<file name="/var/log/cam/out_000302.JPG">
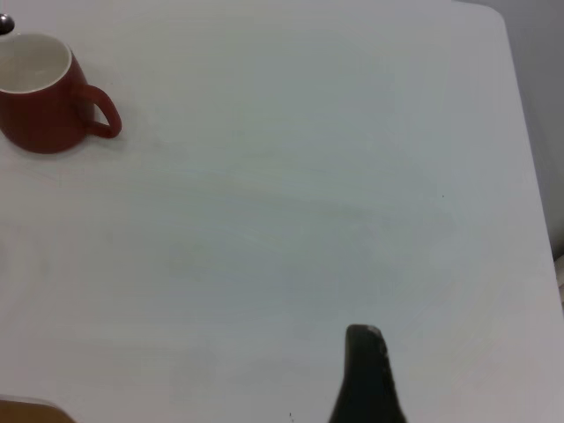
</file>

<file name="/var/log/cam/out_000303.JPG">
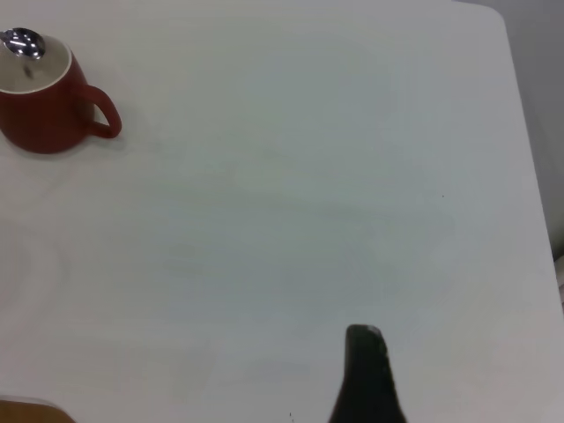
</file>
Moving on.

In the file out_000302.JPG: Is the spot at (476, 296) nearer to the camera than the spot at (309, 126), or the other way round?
Looks like the spot at (476, 296).

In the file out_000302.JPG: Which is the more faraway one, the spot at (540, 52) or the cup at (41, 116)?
I think the spot at (540, 52).

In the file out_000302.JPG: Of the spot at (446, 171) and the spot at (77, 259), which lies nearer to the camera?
The spot at (77, 259) is nearer the lens.

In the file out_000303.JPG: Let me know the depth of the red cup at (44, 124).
It's about 509 mm away.

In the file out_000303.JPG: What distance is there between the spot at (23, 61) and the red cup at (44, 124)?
It's about 66 mm.

